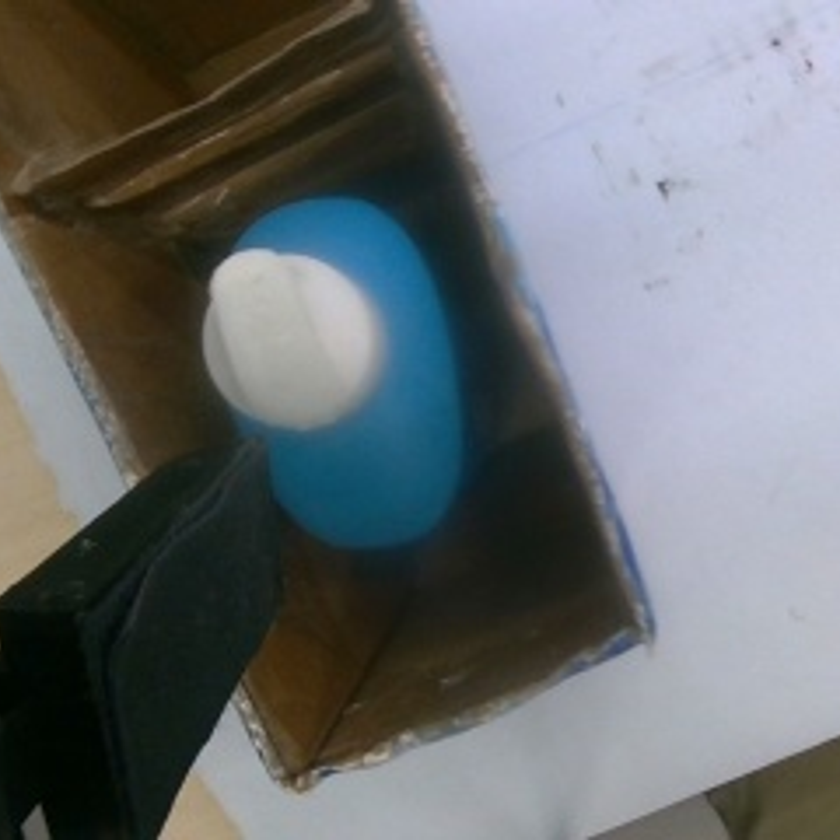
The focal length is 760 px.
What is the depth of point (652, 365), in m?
0.332
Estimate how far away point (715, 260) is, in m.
0.328
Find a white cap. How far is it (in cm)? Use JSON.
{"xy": [344, 376], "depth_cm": 14.2}
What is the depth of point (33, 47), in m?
0.210
